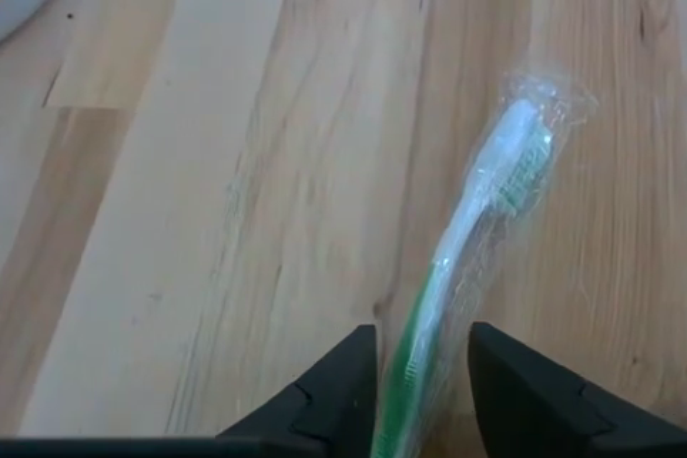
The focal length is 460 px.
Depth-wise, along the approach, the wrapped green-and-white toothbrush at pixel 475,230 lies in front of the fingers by 2.7 cm.
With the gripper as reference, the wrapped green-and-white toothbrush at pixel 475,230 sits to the right.
